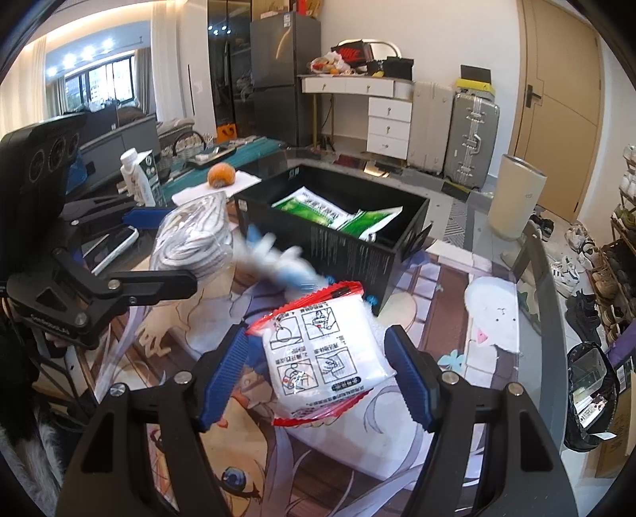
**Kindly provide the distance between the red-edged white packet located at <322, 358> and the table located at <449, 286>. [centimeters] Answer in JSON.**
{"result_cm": 20.6}

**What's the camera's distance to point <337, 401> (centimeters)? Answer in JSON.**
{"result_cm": 8.9}

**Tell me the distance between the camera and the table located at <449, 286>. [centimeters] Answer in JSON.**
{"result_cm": 24.1}

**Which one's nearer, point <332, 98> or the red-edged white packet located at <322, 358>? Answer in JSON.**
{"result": "red-edged white packet located at <322, 358>"}

